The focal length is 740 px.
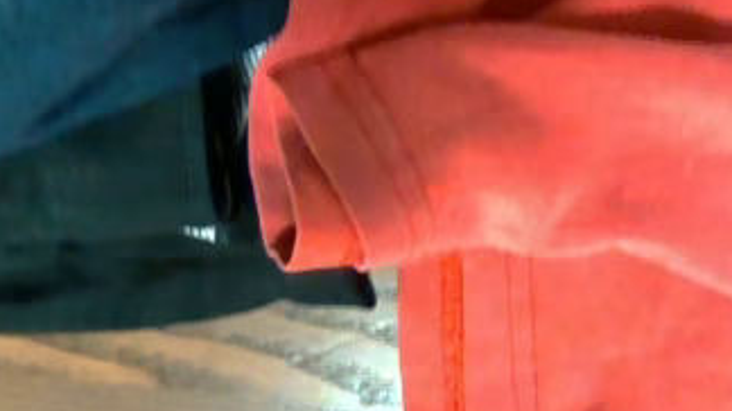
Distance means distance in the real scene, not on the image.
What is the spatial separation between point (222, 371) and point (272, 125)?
0.305 feet

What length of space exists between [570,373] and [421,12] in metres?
0.10

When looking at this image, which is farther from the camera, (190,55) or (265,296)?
(265,296)

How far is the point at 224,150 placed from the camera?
0.534 ft

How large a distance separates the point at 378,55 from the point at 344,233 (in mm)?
37

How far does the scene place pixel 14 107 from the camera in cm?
11.7

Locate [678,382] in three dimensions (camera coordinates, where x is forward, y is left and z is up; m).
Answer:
(0.190, -0.083, -0.047)

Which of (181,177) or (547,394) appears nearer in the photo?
(181,177)

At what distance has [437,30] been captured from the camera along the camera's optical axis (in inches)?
6.08

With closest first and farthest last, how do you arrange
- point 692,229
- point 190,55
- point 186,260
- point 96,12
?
point 96,12
point 190,55
point 692,229
point 186,260

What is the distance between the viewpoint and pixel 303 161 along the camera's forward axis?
0.497 feet

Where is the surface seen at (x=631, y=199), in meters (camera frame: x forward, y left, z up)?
(0.167, -0.061, 0.001)

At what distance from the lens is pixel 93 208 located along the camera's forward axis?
0.17 meters

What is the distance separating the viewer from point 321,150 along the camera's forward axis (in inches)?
5.87

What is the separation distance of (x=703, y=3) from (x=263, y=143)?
10.5cm

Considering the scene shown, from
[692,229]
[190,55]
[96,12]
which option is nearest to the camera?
[96,12]

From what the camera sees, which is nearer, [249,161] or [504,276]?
[249,161]

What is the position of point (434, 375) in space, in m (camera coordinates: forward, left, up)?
(0.204, -0.020, -0.048)

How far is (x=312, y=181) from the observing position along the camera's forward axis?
0.15m

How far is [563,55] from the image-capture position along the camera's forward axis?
0.509 ft

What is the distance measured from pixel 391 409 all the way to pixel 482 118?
0.10 metres

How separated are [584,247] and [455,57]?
5.8 centimetres

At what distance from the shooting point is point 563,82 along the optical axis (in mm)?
157
